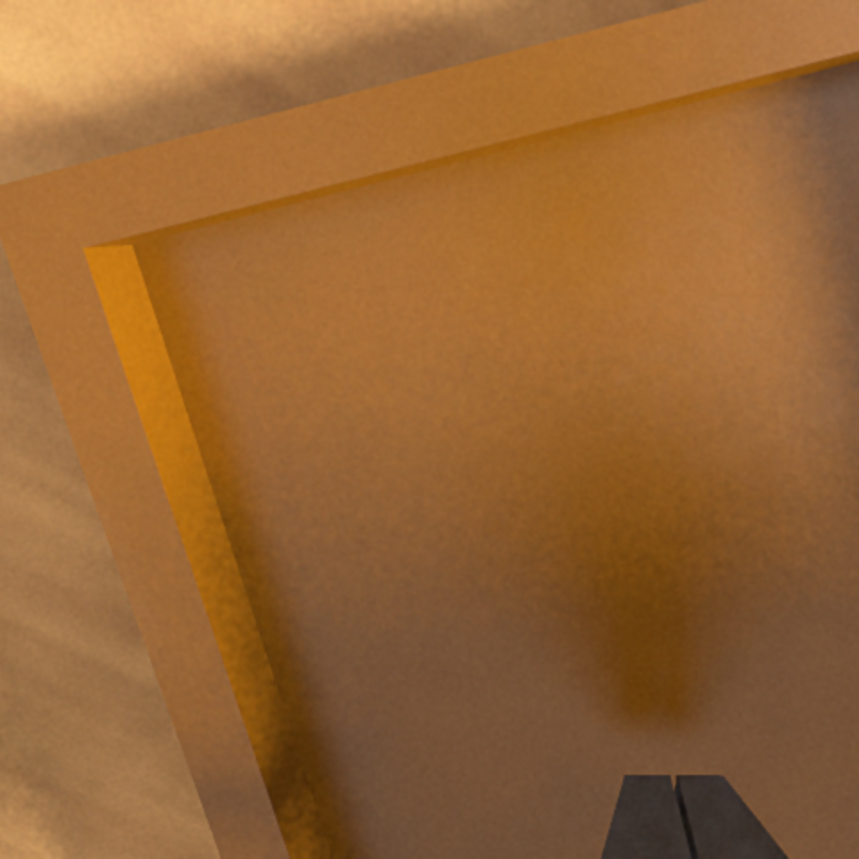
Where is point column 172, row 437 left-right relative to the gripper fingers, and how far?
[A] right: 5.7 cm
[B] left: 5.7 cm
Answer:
B
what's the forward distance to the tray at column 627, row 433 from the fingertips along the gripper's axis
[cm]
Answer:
1.0 cm.
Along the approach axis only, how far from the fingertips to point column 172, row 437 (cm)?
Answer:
0.6 cm.
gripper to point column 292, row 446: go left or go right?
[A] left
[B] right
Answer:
A
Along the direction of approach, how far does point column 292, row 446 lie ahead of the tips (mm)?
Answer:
11 mm.
